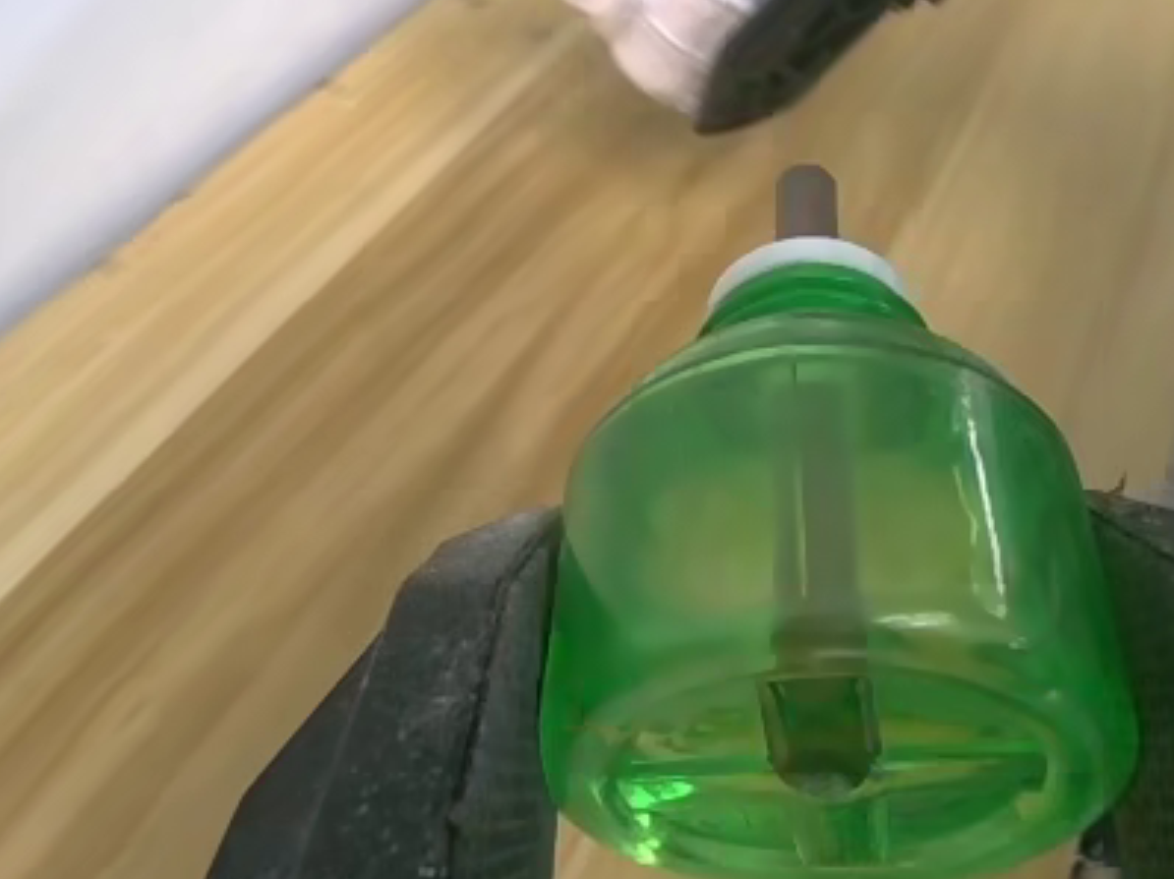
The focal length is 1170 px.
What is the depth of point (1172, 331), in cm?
37.1
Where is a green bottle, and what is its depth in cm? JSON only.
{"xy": [833, 676], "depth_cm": 7.6}
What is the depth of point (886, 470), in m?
0.082
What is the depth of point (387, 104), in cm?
37.3
